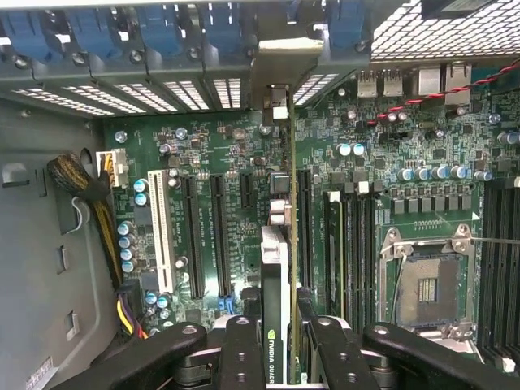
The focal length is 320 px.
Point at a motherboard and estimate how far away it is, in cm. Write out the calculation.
Location: (391, 188)
Endpoints: (115, 207), (482, 220)
Size in the image = sqrt((482 - 115)^2 + (220 - 207)^2) = 367 px
Physical size: about 27.5 cm
Depth = focal length * physical size / size in the image = 320 * 27.5 / 367 = 24.0 cm
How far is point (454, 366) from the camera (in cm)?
8.2
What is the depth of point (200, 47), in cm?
11.3
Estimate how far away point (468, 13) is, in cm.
9.8
